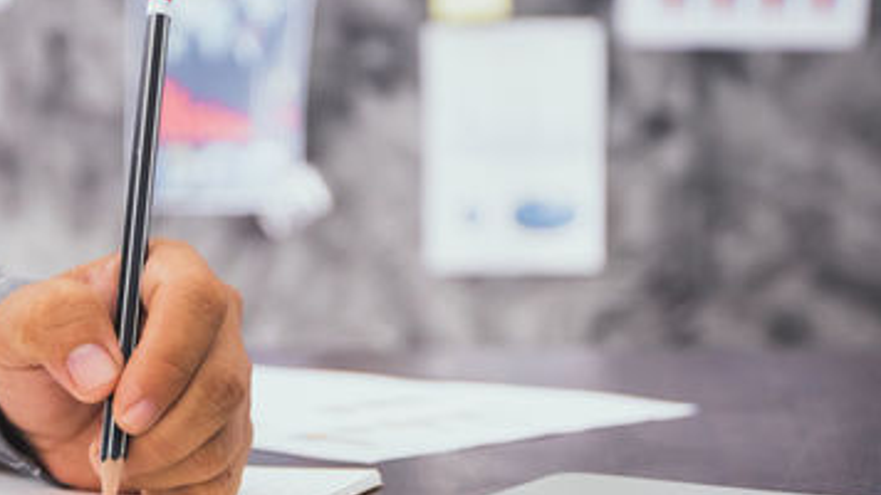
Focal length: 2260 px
how far the white paper sheet at [424, 412] from the pinned paper on wall at [515, 147] -> My estimate is 128.2 cm.
Distance of the pencil at [134, 228] from the lens? -> I'd say 73.8 cm.
The pinned paper on wall at [515, 147] is it farther from camera than the white paper sheet at [424, 412]? Answer yes or no. -> yes
Which lies at the greater depth: the spot at pixel [60, 431] or the spot at pixel [308, 228]? -> The spot at pixel [308, 228] is deeper.
Can you estimate how far the spot at pixel [60, 431] is from the pencil at [134, 228]? -> It's about 9.6 cm.
